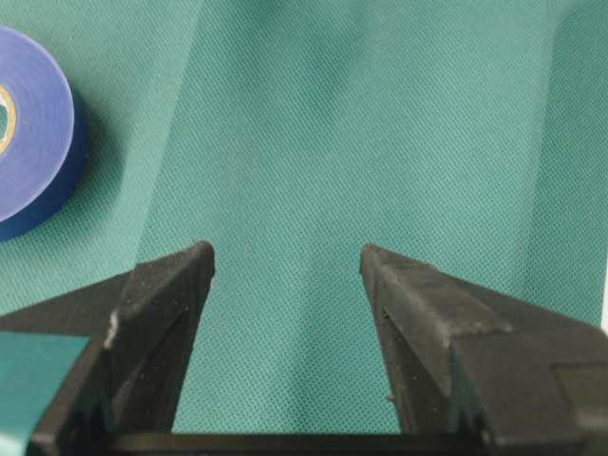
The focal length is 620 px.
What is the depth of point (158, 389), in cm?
12.0
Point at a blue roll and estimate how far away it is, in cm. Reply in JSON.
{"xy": [43, 138], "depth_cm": 20.4}
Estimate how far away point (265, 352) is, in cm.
20.9
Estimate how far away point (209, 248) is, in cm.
14.9
